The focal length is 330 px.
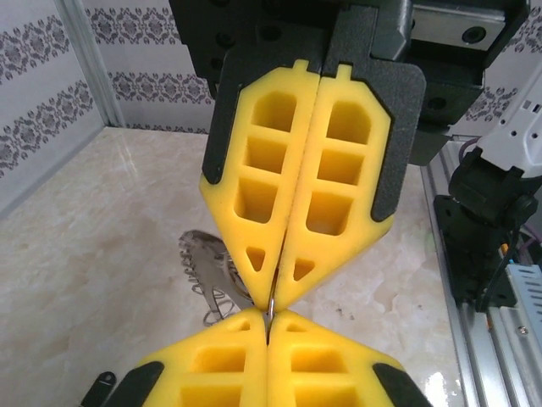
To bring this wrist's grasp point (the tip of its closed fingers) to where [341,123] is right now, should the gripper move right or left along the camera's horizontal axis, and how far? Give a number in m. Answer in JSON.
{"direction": "right", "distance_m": 0.020}

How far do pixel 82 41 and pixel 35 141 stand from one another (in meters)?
0.25

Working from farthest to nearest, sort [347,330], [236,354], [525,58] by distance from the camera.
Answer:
[525,58], [347,330], [236,354]

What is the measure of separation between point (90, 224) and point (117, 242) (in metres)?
0.07

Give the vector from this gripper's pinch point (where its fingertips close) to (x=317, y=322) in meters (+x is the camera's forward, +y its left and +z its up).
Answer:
(0.308, -0.062, -0.106)

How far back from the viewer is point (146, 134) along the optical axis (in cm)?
76.8

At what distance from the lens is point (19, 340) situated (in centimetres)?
40.3

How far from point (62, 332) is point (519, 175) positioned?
55.9 centimetres

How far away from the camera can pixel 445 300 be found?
415 millimetres

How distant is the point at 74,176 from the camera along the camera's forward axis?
654 millimetres

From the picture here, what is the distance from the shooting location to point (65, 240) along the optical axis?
20.69 inches

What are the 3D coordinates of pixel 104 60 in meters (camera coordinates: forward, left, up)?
(0.768, 0.374, 0.339)

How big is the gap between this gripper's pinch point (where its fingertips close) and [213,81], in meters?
0.10

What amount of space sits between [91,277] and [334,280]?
1.116 feet

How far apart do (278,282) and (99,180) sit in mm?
649

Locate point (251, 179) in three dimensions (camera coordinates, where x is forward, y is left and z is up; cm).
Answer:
(8.6, 0.4, 0.7)

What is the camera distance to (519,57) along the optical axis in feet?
1.90

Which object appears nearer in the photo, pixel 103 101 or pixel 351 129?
pixel 351 129

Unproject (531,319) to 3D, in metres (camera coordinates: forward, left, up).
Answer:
(0.390, -0.315, -0.133)

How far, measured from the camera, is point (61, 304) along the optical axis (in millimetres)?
438

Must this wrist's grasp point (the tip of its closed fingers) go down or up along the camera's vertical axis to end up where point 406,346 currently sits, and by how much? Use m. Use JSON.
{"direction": "down", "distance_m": 0.124}

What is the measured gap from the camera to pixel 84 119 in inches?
30.95

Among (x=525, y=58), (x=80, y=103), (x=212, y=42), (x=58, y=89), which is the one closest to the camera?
(x=212, y=42)

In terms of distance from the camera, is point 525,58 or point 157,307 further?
point 525,58

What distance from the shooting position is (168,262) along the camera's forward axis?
0.48 meters

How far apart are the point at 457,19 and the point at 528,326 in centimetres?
42.8

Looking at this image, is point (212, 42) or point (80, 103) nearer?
point (212, 42)
